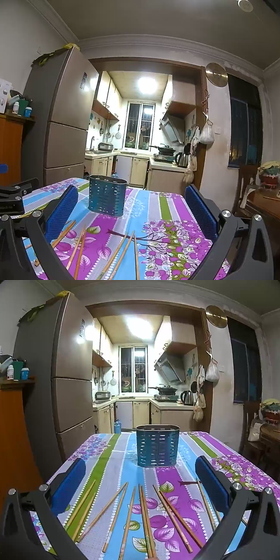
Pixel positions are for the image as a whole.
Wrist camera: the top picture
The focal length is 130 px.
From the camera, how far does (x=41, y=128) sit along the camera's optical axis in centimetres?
80.7

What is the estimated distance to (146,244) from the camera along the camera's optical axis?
0.287 metres

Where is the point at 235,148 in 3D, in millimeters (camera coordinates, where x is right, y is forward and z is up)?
(1241, 1396, -87)

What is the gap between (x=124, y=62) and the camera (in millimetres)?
1523

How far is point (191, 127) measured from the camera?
1.935m

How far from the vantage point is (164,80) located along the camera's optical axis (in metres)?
2.366

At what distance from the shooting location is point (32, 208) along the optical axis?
12.58 inches

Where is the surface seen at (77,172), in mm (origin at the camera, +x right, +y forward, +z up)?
(-616, 1177, -316)

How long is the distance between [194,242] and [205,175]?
3.911 feet

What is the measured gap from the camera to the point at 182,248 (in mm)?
266

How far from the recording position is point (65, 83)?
2.825ft

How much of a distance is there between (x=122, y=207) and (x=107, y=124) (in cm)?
331.5

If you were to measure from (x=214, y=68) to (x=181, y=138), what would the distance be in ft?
4.263

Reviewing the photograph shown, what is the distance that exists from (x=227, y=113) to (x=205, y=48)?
98.9cm

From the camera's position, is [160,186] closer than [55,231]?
No

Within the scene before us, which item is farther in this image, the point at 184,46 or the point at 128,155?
the point at 128,155

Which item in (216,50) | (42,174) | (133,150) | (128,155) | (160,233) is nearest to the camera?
(160,233)

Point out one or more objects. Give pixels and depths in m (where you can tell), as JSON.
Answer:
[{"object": "holder", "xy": [107, 195], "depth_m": 0.443}, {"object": "dark wooden side table", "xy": [277, 211]}]
